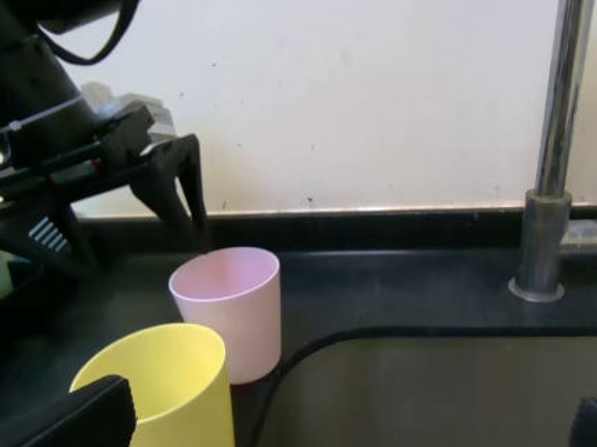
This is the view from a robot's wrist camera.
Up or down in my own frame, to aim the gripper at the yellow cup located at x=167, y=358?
down
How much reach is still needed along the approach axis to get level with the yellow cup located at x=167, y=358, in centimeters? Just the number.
13.5
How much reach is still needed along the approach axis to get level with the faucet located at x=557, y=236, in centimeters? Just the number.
28.5
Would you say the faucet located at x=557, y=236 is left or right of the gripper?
right
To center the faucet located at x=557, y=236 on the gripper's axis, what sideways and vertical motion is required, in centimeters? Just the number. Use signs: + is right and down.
(17.3, 9.7)
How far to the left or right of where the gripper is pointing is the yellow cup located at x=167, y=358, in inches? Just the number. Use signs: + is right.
-4.4
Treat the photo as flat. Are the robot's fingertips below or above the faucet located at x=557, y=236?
below
